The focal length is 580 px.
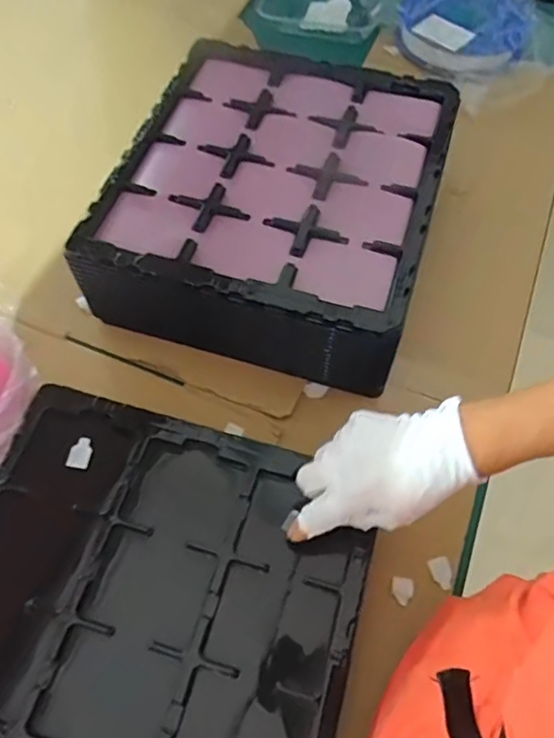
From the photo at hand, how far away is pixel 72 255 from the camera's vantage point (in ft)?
1.868

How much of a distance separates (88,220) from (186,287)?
0.423 ft

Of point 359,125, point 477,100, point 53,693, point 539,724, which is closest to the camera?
point 539,724

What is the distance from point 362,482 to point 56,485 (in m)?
0.274

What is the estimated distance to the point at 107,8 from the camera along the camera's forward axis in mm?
982

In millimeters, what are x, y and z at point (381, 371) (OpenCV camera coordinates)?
(104, 3, 582)

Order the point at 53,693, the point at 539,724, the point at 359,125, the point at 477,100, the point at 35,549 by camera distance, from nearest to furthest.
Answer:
1. the point at 539,724
2. the point at 53,693
3. the point at 35,549
4. the point at 359,125
5. the point at 477,100

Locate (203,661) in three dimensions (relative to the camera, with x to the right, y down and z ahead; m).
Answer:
(-0.057, 0.226, 0.449)

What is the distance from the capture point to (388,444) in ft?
1.426

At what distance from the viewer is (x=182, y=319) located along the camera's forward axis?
609mm

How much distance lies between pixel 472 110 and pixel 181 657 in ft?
2.607

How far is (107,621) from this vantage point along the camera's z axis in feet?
1.532

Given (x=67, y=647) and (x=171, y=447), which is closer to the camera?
(x=67, y=647)

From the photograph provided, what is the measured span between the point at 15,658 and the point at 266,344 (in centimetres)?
35.1

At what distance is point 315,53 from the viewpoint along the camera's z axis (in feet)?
2.943

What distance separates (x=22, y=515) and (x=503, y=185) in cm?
71.4

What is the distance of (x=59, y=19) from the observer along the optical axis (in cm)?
98.7

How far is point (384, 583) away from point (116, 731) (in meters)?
0.250

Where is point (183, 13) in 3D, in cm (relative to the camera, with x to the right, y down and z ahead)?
(-15.5, -58.7, 96.1)

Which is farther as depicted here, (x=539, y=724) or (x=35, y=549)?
(x=35, y=549)

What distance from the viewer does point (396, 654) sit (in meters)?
0.505

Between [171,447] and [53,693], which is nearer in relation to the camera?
[53,693]

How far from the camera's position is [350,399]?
2.031 feet
